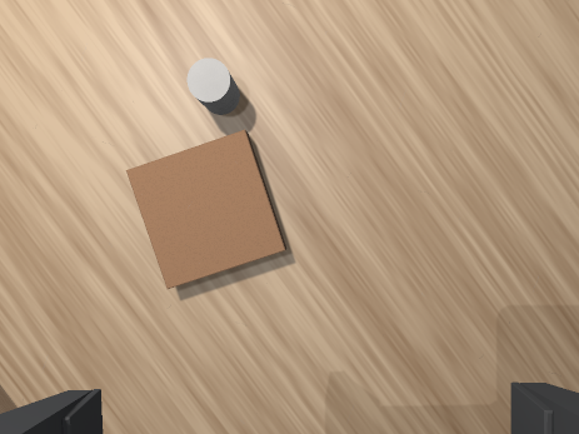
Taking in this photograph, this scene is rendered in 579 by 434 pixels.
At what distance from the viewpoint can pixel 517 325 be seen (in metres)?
0.442

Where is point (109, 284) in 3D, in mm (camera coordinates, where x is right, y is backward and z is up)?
(-161, -455, -61)

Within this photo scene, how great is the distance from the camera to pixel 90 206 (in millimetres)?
455

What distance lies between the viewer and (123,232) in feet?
1.490

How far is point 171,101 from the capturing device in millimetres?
450

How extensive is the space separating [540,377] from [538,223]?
0.136 meters

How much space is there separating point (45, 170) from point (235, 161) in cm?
17.5

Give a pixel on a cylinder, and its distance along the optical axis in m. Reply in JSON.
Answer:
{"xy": [213, 86], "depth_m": 0.394}

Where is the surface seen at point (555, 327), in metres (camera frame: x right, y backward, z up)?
(0.233, -0.441, -0.096)

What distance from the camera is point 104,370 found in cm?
45.7

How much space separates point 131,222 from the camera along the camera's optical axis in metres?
0.454

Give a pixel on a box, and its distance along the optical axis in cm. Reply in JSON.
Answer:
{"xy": [206, 209], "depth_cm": 42.4}

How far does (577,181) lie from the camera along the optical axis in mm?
438

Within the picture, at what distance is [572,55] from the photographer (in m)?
0.437
